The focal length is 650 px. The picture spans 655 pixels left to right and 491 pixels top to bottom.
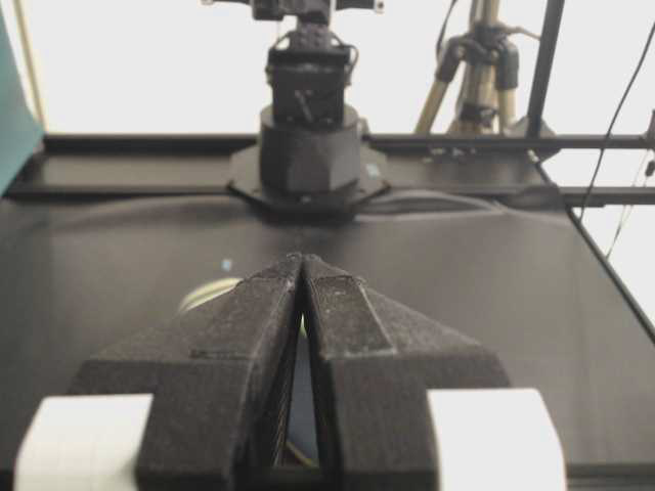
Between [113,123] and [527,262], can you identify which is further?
[113,123]

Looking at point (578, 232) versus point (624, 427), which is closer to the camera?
point (624, 427)

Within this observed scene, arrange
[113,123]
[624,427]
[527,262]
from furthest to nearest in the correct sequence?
[113,123] > [527,262] > [624,427]

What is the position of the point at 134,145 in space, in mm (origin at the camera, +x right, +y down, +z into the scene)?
(-265, -140, 954)

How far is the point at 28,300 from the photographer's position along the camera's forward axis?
0.617 metres

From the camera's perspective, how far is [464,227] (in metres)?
0.744

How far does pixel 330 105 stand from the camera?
0.709 meters

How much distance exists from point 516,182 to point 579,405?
0.423m

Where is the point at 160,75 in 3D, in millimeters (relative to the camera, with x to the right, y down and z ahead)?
(-367, -392, 1535)

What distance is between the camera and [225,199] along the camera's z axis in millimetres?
803

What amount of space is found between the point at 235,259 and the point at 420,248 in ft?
0.648

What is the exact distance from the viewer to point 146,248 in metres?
0.701

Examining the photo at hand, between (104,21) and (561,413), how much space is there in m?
1.343

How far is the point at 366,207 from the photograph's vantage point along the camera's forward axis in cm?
78.7

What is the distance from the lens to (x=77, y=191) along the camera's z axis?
2.663ft

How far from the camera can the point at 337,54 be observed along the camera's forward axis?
66.2 centimetres

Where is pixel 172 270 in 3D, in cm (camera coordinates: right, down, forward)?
(-14.6, 3.0, 66.2)

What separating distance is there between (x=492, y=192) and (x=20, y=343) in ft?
1.839

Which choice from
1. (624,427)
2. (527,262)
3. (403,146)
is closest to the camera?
(624,427)

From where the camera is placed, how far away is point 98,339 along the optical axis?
0.566 metres

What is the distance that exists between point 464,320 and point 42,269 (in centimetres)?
42.2

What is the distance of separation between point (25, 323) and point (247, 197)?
12.02 inches

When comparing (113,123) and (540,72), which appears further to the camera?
(113,123)
